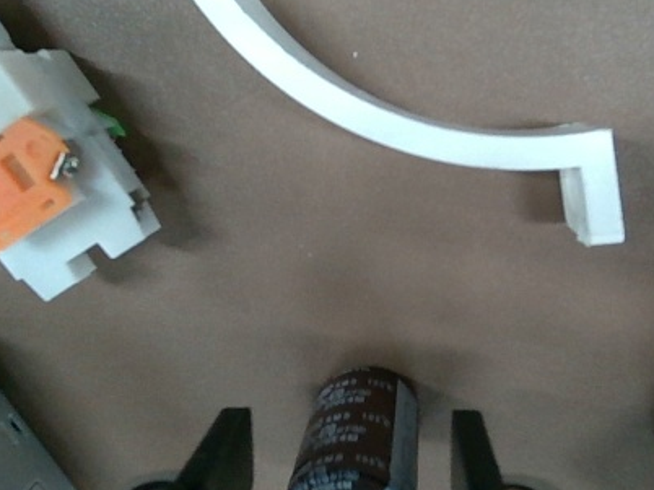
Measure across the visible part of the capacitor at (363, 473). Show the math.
Actual span ~ 2.8 cm
Opposite edges: (294, 472), (417, 474)
Span in pixels = sqrt((417 - 294)**2 + (474 - 472)**2) = 123 px
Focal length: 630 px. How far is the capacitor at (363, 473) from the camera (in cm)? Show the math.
Depth = focal length * actual span / span in pixels = 630 * 2.8 / 123 = 14.3 cm
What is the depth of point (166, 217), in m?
0.163
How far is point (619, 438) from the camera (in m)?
0.175
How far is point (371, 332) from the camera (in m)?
0.170
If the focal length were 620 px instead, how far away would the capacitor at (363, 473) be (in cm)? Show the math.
Depth = focal length * actual span / span in pixels = 620 * 2.8 / 123 = 14.1 cm
